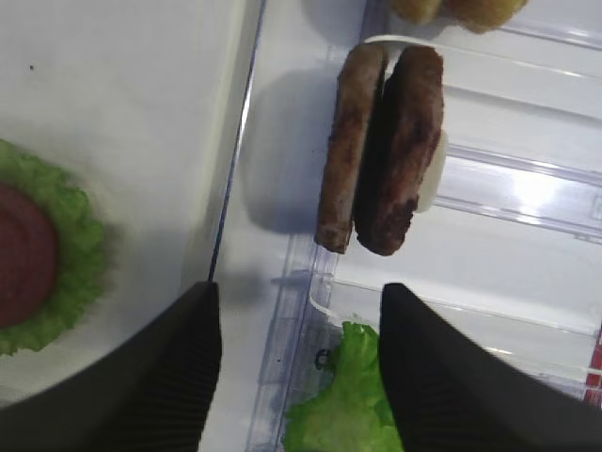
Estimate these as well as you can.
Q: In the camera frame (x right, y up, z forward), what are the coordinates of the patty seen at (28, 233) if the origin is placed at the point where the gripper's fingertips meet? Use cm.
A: (-14.0, 1.4, 11.4)
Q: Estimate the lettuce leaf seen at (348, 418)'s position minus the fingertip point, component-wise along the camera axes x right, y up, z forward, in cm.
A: (2.1, -6.9, 8.8)
